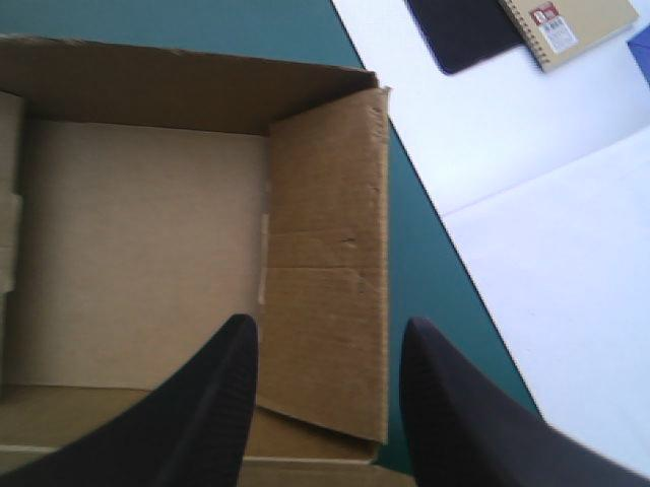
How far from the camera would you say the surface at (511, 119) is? 16.1 inches
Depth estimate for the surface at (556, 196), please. 15.8 inches
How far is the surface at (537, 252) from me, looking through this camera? 15.5 inches
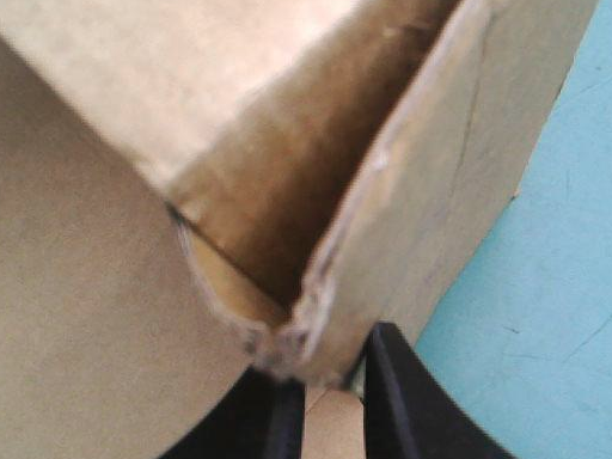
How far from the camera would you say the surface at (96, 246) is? 10.1 inches
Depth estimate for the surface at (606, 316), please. 8.6 inches
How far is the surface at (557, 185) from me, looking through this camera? 9.2 inches
